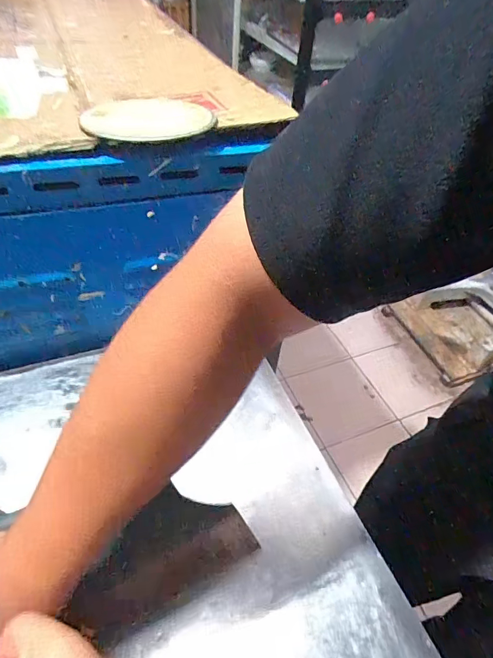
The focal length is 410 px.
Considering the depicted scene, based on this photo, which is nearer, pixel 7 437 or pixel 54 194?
pixel 54 194

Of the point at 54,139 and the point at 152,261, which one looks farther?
the point at 152,261

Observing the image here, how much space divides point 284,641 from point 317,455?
0.544 feet

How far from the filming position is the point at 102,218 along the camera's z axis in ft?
1.397

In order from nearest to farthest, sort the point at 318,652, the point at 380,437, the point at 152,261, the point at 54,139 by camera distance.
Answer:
the point at 318,652 < the point at 54,139 < the point at 152,261 < the point at 380,437

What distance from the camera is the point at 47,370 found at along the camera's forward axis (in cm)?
49.9

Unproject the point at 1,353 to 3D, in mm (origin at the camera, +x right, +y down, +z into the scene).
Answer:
(-286, 28, 482)

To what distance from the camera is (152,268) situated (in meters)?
0.486

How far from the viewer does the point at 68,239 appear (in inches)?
16.79

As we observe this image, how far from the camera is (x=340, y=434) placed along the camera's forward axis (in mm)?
1425

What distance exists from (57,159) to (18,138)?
1.63 inches

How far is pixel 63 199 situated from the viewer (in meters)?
0.396

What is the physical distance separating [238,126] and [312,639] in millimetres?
473

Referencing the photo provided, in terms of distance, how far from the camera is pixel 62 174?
37.9 centimetres

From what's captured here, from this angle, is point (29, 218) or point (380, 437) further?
point (380, 437)

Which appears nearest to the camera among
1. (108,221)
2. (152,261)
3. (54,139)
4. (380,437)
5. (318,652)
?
(318,652)

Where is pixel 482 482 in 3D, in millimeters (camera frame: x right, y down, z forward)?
(206, 134, 360)

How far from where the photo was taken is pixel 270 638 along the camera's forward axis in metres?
0.329

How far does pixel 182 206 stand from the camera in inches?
17.76

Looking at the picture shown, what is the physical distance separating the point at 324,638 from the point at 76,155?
1.533 feet

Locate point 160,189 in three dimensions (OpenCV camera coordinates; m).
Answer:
(-0.089, -0.145, 0.429)

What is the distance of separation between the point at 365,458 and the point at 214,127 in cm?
127.2

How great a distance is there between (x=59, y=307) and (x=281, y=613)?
0.382 m
